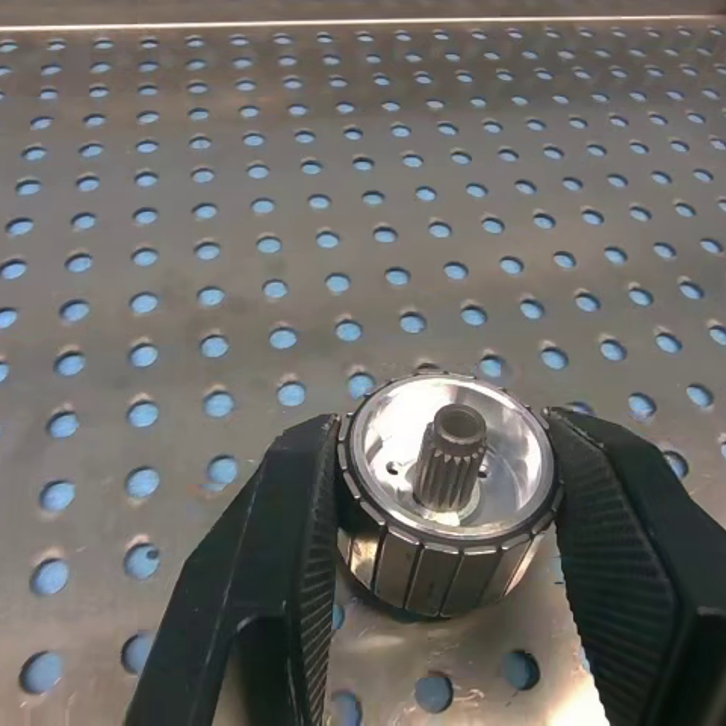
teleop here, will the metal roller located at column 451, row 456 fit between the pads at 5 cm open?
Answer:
Yes.
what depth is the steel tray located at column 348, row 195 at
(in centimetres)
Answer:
I'd say 18.5 cm.
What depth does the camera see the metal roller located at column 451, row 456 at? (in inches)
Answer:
Depth: 3.4 in.
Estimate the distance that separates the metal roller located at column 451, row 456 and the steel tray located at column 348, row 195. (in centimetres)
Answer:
Estimated: 12.0 cm.
